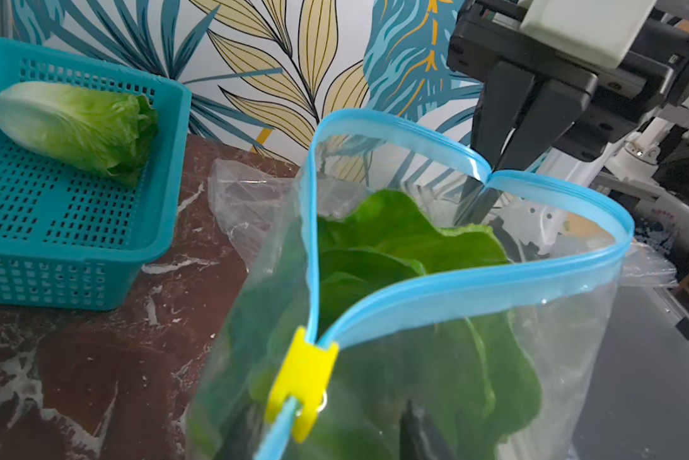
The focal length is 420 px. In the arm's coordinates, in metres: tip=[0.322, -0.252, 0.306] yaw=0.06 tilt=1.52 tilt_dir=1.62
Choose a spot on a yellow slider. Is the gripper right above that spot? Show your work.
Yellow slider: at (301, 380)
Going straight down, the gripper lands at: (332, 414)
Offset right in the image ~ -0.011 m
Offset up in the image ~ -0.005 m (measured parallel to the ground, though from here the point appears above the landing spot)
Image right, in the arm's axes = (cos(yaw), sin(yaw)) = (cos(0.06), sin(0.06)) = (0.998, 0.060)
Image up, in the arm's axes = (-sin(yaw), cos(yaw)) = (-0.060, 0.998)
Move = offset right * image right + offset up * image up = -0.011 * (0.998, 0.060) + (-0.005) * (-0.060, 0.998) = (-0.011, -0.006) m
Goal = tip + move = (0.322, -0.252) + (-0.011, -0.006) = (0.311, -0.258) m
Length of the move = sqrt((-0.011)**2 + (-0.006)**2) = 0.013 m
Lined up (within 0.02 m)? 0.013 < 0.02, so yes
